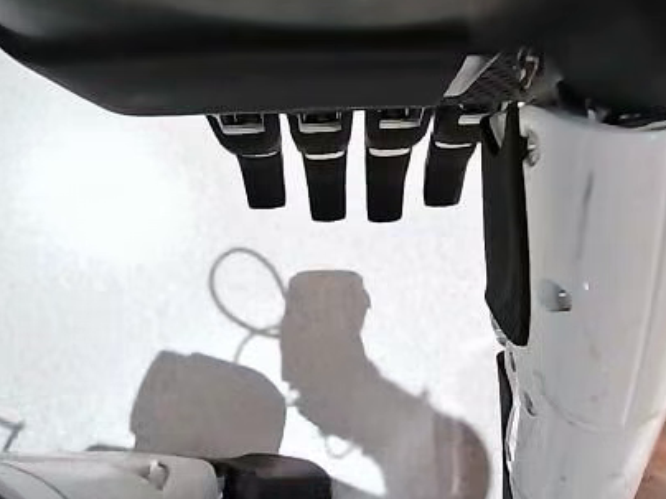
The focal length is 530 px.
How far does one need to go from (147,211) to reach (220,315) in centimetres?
14.0

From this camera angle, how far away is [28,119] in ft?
1.99

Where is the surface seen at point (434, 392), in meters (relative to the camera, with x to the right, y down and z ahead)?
(0.103, 0.146, 0.536)

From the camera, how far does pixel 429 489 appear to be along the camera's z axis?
508 mm

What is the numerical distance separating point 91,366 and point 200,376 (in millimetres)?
106

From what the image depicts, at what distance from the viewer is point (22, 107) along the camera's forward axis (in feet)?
2.00

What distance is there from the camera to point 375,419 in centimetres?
52.5

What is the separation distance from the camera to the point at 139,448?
19.93 inches

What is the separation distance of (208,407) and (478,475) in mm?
272

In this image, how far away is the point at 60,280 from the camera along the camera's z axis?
55.4 centimetres

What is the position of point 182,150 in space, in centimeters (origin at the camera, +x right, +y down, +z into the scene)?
(-16.8, -11.0, 60.4)

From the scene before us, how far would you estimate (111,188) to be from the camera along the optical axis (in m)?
0.59

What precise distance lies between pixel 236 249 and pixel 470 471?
12.87 inches

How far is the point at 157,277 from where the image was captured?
55.9cm

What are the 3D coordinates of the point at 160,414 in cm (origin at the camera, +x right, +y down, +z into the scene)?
(-16.6, 15.9, 51.8)

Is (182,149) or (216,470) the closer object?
(216,470)

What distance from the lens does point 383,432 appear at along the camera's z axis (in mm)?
522

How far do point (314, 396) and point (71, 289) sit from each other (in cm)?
27.0

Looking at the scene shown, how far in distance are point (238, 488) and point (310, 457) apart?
0.256 ft
